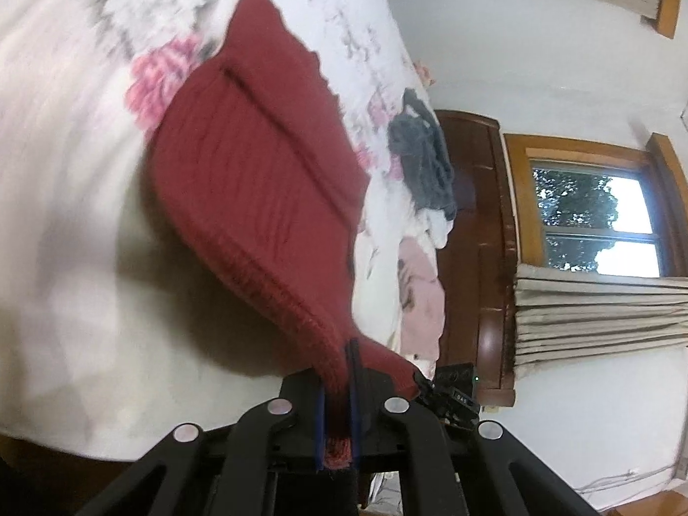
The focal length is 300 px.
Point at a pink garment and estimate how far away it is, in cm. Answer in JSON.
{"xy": [422, 297], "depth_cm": 104.5}
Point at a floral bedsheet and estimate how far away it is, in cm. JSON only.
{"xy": [87, 335], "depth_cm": 15.1}
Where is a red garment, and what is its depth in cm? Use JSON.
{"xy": [260, 181], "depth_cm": 33.2}
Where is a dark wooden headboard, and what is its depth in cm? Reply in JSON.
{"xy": [477, 263], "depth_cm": 146.8}
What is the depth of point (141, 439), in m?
0.191
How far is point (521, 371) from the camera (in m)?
1.266
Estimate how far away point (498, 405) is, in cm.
125.0
